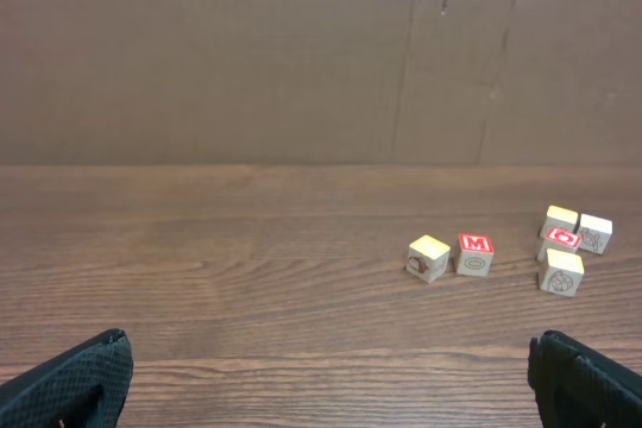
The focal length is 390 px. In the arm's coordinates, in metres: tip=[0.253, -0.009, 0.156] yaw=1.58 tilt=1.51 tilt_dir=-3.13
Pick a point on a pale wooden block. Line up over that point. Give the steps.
Pale wooden block: at (427, 251)
Going straight down, the gripper lands: below the image
Offset right in the image ≈ 0.101 m
Offset up in the image ≈ 0.239 m
Image right, in the arm's axes = (cos(yaw), sin(yaw)) = (cos(1.58), sin(1.58)) = (-0.009, 1.000)
Image up, in the arm's axes = (-sin(yaw), cos(yaw)) = (-1.000, -0.009)
Move = offset right * image right + offset up * image up = 0.101 * (-0.009, 1.000) + 0.239 * (-1.000, -0.009) = (-0.240, 0.099) m
Goal = tip + move = (0.253, -0.009) + (-0.240, 0.099) = (0.013, 0.090) m
Distance to move = sqrt((-0.240)^2 + 0.099^2) = 0.260 m
Lined up to begin with (within 0.02 m)? 0.260 >= 0.02, so no
